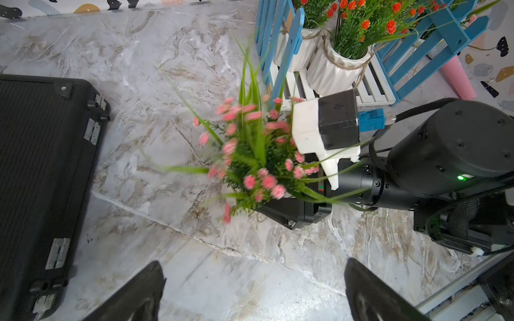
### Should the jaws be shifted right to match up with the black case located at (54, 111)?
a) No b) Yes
a)

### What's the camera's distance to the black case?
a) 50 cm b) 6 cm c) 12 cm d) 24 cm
d)

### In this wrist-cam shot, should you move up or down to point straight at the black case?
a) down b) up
b)

